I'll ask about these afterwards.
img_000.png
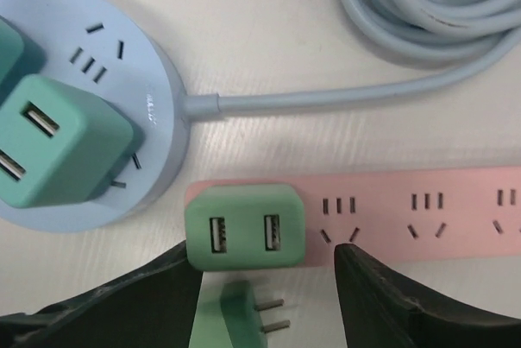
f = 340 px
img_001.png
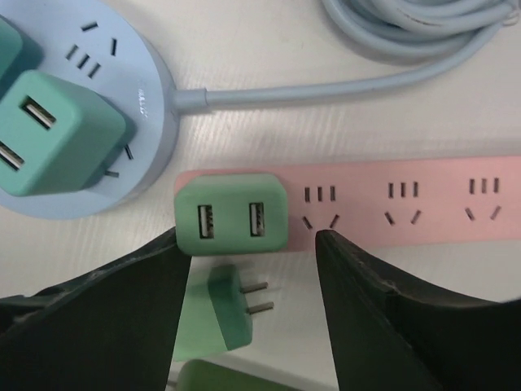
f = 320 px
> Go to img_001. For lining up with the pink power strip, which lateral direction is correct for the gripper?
Right
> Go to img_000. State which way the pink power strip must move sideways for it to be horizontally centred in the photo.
Left
